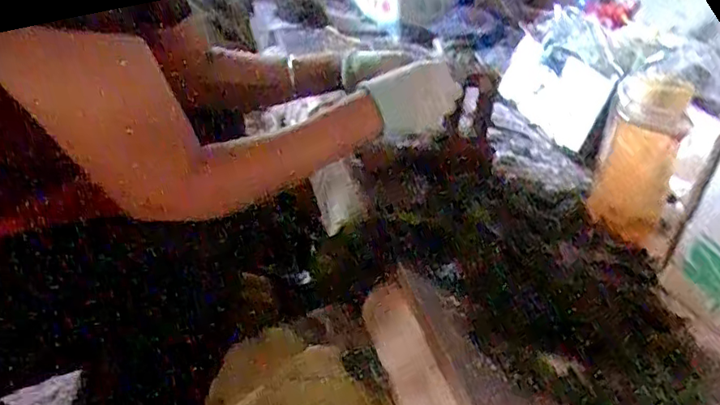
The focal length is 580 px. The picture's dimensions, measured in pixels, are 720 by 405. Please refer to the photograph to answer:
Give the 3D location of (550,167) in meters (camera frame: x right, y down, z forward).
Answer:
(0.285, -0.053, 0.861)

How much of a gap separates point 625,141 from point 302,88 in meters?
0.494

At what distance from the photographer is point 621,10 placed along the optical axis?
3.512 ft

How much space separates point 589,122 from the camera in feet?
3.054

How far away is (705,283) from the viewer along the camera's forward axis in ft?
1.809

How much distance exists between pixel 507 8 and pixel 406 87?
73.9 cm

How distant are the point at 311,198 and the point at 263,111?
294mm

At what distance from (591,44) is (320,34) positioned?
0.725 metres

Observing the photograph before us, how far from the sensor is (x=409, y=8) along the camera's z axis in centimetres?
146.6

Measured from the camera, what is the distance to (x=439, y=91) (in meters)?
0.733

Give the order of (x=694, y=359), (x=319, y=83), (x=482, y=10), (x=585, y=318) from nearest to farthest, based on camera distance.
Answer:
(x=694, y=359) → (x=585, y=318) → (x=319, y=83) → (x=482, y=10)

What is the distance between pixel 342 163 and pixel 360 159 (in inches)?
1.29

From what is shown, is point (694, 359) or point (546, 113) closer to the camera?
point (694, 359)

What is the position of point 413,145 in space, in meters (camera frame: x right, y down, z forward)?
(0.072, -0.077, 0.777)

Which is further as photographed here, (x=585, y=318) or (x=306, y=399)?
(x=585, y=318)

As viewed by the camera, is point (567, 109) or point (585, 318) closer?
point (585, 318)

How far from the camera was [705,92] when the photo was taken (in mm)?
891

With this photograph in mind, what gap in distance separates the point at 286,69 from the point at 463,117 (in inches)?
10.54

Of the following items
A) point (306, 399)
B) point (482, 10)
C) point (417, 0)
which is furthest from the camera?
point (417, 0)

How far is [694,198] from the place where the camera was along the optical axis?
0.579 m

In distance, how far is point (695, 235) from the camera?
0.571 meters

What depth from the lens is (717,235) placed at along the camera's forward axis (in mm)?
552

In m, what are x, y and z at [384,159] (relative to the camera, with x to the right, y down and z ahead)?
(0.033, -0.057, 0.769)
